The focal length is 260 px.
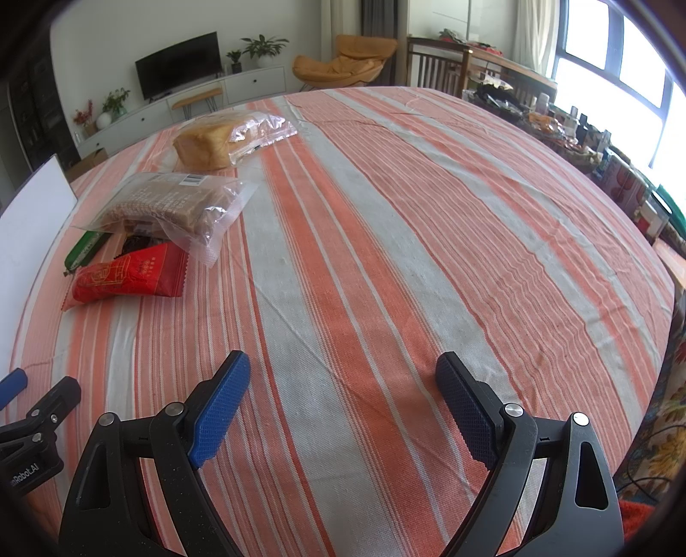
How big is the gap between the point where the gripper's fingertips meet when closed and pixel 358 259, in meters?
0.06

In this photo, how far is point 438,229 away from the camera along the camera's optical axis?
0.17 meters

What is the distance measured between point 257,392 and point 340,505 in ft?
0.21

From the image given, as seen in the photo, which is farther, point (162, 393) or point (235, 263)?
point (235, 263)

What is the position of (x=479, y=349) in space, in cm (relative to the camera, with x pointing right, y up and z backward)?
(7.3, -3.5, -12.0)

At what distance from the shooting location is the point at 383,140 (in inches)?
10.74

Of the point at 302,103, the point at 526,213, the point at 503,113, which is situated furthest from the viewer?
the point at 503,113

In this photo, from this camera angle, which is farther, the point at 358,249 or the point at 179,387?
the point at 358,249

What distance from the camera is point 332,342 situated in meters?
0.13

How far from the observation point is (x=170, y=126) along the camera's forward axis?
187.5 cm

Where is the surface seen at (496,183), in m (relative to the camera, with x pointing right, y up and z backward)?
(0.160, 0.101, -0.221)

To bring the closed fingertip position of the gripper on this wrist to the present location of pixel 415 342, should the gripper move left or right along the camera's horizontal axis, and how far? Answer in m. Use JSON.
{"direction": "right", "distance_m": 0.037}

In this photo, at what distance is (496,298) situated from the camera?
5.44 inches

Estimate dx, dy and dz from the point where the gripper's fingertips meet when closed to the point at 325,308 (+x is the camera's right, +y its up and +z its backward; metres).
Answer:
(-0.008, 0.023, -0.009)

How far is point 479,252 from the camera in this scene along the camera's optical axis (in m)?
0.16

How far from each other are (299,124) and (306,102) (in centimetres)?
13.9

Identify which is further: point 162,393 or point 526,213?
point 526,213

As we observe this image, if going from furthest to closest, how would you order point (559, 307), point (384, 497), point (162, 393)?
point (559, 307)
point (162, 393)
point (384, 497)

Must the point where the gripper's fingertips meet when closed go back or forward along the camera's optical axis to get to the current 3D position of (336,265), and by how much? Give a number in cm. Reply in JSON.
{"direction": "forward", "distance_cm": 2.7}

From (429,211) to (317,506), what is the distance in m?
0.20

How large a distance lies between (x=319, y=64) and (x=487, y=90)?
1.63m

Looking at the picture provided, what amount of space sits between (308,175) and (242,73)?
2631mm

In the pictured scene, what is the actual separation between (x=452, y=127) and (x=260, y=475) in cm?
43.8

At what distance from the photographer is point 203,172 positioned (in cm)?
24.2

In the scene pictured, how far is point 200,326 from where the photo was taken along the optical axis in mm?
132

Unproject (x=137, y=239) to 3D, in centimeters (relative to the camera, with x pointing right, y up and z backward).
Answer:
(-15.6, 3.3, -15.9)

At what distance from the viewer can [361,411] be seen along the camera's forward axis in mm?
105
